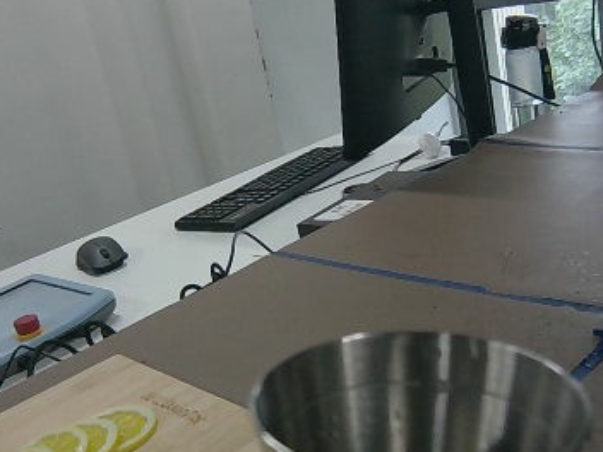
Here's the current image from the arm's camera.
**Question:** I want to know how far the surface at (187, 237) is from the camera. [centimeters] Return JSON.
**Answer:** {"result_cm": 132.8}

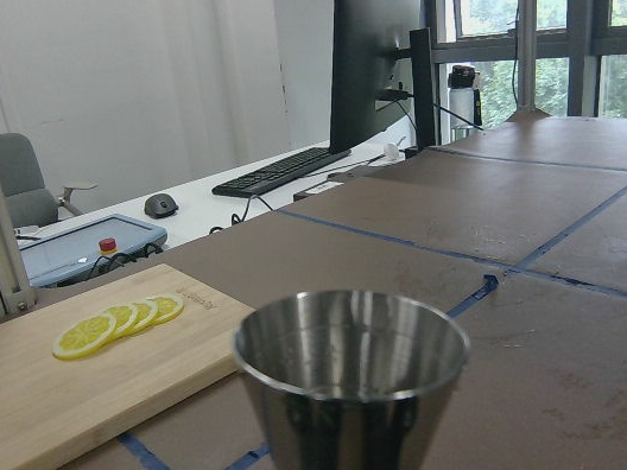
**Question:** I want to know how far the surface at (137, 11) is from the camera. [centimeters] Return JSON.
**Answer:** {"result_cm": 259.4}

